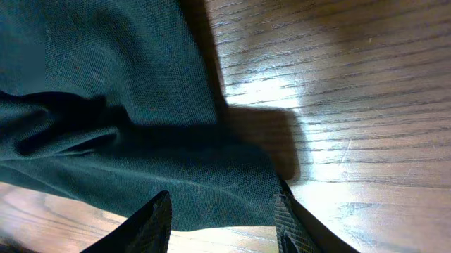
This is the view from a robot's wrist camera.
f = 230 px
Q: In which direction and by how much should the end effector translate sideways to align with the black cloth at (115, 137)? In inches, please.
A: 3 to the left
